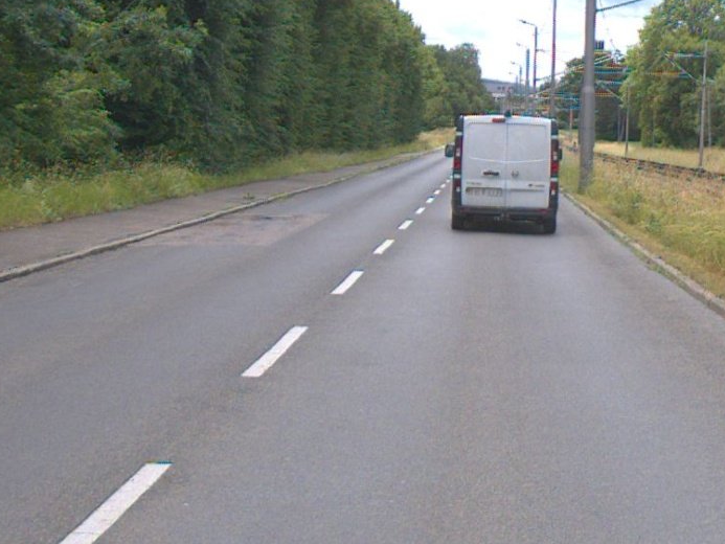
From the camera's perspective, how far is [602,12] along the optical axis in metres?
51.1

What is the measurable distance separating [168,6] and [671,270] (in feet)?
87.1

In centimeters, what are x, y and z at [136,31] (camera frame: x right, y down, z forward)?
(-480, -488, 3643)

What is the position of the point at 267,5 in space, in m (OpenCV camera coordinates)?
(-3.15, -8.35, 55.84)

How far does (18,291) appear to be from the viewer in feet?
58.6

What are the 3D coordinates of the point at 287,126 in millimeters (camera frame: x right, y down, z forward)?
(-3168, -5893, 72168)

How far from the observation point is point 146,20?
3662cm

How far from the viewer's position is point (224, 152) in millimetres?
49313

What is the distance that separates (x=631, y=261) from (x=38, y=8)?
13.0m

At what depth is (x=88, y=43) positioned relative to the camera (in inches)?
1472

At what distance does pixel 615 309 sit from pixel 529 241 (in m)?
11.1

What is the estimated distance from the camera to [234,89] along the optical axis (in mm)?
52845

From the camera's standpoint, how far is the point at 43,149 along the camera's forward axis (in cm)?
3409

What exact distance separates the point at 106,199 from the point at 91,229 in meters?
5.19

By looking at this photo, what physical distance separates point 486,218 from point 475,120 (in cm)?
158

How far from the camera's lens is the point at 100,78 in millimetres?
37693

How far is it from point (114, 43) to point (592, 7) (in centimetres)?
1889

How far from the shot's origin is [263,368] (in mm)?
11521
